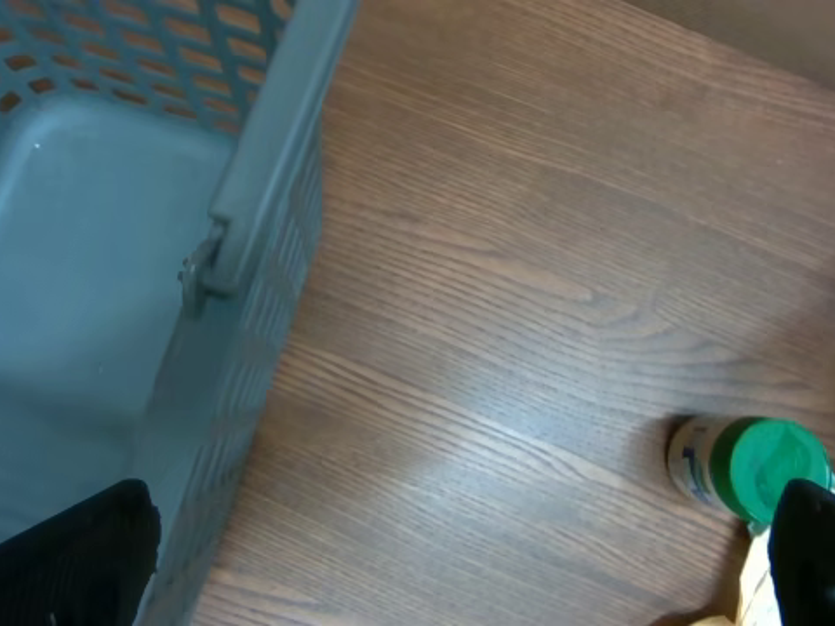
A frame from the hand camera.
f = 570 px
Up/down to aim the gripper at the basket at pixel (98, 127) (camera frame):
Up
finger-to-green-lidded jar at pixel (736, 458) gap:
25.2 centimetres
the basket at pixel (98, 127) left/right of gripper:
Left
the basket at pixel (98, 127) ahead of fingertips along the gripper's axis:
37.0 centimetres
